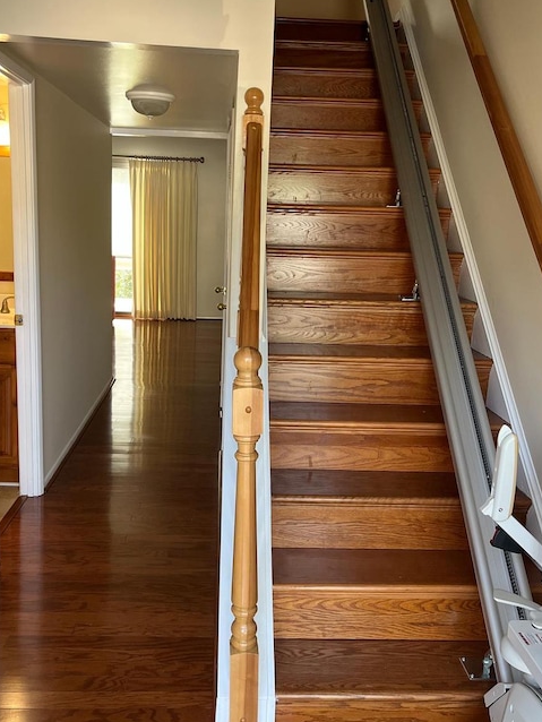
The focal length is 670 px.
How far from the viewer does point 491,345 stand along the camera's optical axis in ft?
8.48

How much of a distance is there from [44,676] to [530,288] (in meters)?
2.02

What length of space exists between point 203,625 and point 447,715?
93 cm

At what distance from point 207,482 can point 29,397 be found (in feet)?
3.52

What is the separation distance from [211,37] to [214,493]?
7.44ft

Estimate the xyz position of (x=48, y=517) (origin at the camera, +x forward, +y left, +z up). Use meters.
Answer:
(3.25, 1.07, -0.75)

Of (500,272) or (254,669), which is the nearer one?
(254,669)

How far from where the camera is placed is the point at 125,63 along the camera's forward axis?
273 centimetres

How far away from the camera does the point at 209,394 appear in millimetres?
5589

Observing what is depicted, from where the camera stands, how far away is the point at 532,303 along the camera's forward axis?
2253 millimetres

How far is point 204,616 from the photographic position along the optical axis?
2.53 m

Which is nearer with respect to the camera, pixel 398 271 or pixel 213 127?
pixel 398 271

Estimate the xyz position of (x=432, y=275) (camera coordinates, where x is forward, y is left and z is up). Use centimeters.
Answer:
(273, -66, 35)

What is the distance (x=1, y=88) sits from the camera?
4029 millimetres

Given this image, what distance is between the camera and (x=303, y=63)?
3752 mm

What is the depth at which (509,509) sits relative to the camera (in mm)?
1778

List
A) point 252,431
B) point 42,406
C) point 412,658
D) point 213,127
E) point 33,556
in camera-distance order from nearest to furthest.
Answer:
point 252,431 < point 412,658 < point 33,556 < point 42,406 < point 213,127

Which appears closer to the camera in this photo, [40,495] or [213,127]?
[40,495]

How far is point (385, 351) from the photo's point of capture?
2762 mm

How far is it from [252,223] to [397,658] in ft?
4.48

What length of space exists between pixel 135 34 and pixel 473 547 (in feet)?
6.61

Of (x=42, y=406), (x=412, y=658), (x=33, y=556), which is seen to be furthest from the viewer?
(x=42, y=406)

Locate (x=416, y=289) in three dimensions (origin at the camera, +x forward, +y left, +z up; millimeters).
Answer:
(2879, -623, 308)
